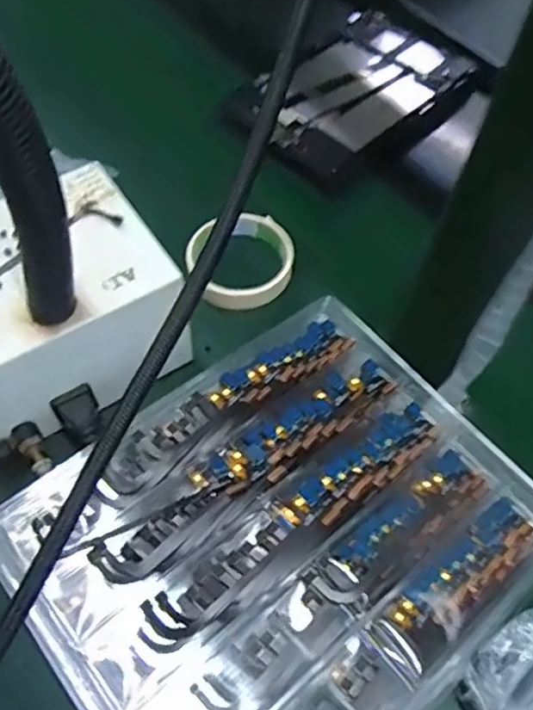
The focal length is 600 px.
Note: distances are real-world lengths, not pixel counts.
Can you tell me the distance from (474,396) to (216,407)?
27.6 cm

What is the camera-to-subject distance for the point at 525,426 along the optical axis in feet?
1.725

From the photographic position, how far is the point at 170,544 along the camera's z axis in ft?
1.086

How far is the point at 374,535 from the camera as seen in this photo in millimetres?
357

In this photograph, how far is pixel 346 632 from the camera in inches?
12.68

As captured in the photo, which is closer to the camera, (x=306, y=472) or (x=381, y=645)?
(x=381, y=645)

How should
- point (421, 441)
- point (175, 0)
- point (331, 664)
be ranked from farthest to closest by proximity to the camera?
point (175, 0) → point (421, 441) → point (331, 664)

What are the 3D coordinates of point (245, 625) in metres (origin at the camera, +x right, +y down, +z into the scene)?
(-0.011, 0.144, 0.318)

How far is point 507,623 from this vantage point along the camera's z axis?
340 millimetres

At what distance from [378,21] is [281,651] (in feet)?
2.144

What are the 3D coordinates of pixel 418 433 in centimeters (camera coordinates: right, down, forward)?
(9.8, 5.1, 38.9)

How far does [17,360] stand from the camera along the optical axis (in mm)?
351

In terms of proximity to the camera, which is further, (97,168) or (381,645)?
(97,168)

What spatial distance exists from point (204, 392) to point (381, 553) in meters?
0.145

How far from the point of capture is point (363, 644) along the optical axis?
1.050 feet

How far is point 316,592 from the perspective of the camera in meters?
0.330

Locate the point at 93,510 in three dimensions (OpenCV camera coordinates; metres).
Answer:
(-0.101, 0.091, 0.347)

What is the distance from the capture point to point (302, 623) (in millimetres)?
323

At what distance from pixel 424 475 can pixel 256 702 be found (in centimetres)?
16.2

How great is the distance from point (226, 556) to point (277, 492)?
47 mm

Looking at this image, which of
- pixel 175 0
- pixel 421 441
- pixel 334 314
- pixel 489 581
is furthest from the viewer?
pixel 175 0

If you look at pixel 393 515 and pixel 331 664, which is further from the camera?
pixel 393 515

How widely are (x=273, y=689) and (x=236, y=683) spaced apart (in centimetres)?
1.9
